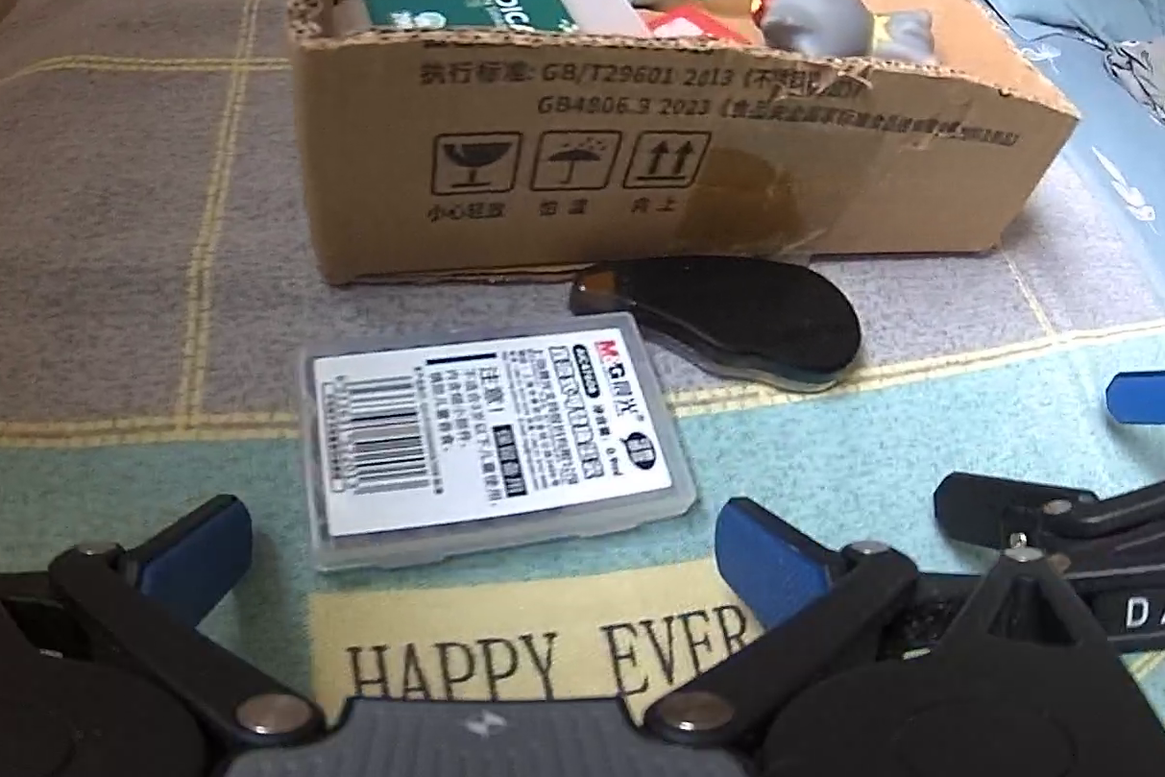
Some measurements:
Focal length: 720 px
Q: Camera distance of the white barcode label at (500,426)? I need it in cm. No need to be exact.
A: 16 cm
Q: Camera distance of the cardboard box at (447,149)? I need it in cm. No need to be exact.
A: 16 cm
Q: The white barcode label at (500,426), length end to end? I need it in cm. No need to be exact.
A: 8 cm
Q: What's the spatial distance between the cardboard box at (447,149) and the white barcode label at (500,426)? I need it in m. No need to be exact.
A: 0.06 m
